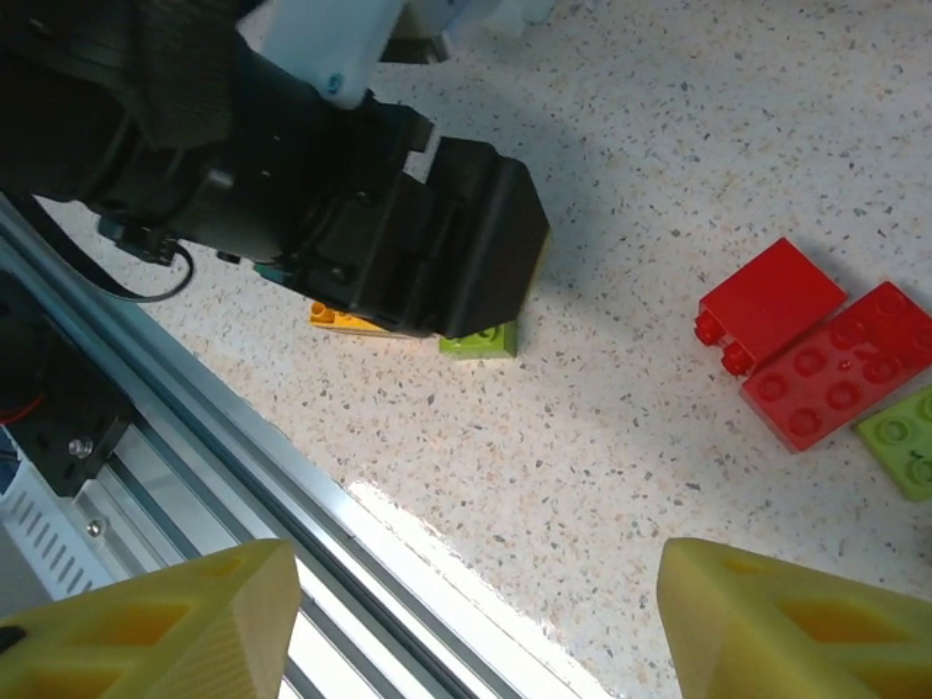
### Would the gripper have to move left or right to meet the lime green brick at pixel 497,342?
Right

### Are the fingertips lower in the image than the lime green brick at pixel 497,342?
Yes

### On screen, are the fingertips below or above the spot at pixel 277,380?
Below

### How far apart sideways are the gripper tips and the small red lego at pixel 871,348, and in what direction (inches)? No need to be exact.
Right by 6in

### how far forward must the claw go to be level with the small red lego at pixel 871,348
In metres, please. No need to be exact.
0.11m

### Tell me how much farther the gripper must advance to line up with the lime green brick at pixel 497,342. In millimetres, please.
162mm

